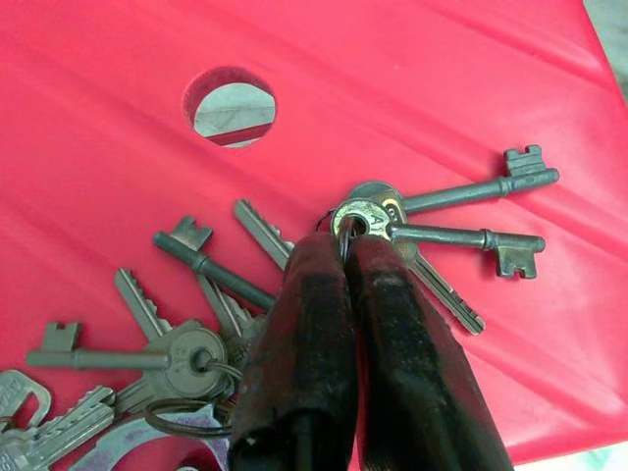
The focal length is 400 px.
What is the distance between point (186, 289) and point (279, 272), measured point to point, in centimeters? 3 centimeters.
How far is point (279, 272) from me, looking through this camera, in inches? 5 inches.
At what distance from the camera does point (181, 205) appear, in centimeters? 13 centimeters.
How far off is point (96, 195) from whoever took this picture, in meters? 0.14 meters.
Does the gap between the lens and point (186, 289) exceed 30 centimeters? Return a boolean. False
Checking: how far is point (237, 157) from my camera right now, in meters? 0.14 meters.
